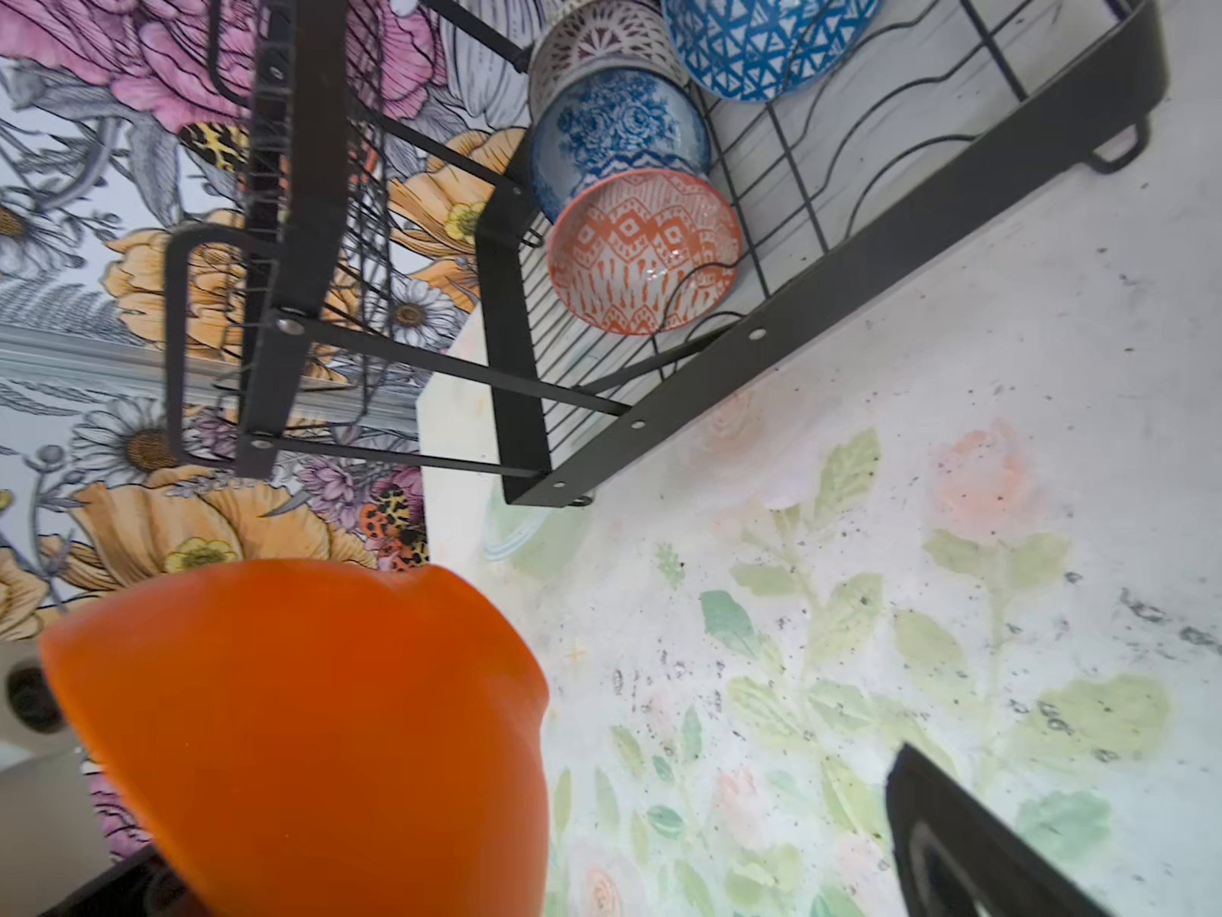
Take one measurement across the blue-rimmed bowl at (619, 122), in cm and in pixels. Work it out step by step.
Real size ≈ 10.5 cm
Opposite edges: (531, 160), (696, 110)
Apparent size = √((696 − 531)² + (160 − 110)²) = 172 px
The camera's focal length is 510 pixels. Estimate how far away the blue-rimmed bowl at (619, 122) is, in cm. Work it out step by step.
Depth = focal length × real size / apparent size = 510 × 10.5 / 172 = 31.1 cm
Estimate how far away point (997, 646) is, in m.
0.224
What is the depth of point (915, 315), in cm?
25.7
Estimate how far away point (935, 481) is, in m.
0.246
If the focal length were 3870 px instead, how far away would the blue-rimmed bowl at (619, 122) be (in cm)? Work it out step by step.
Depth = focal length × real size / apparent size = 3870 × 10.5 / 172 = 236.2 cm
